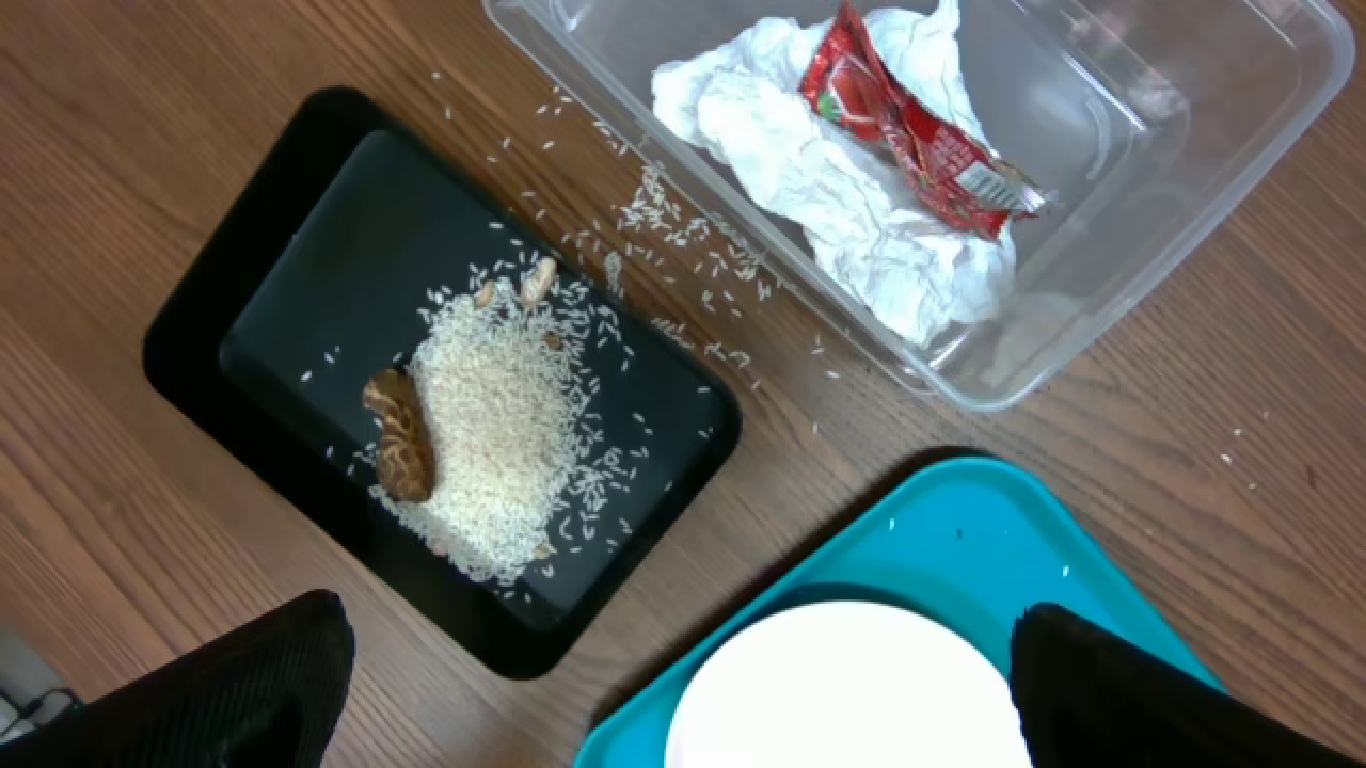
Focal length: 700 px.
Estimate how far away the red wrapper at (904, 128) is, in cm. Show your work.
Actual span ≈ 11.6 cm
Edges: (822, 47), (1002, 225)
Span in pixels = √((1002 - 822)² + (225 - 47)²) = 253 px
Depth = focal length × actual span / span in pixels = 700 × 11.6 / 253 = 32.1 cm
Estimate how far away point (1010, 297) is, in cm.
32.8
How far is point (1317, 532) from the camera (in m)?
0.342
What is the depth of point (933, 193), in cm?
30.7
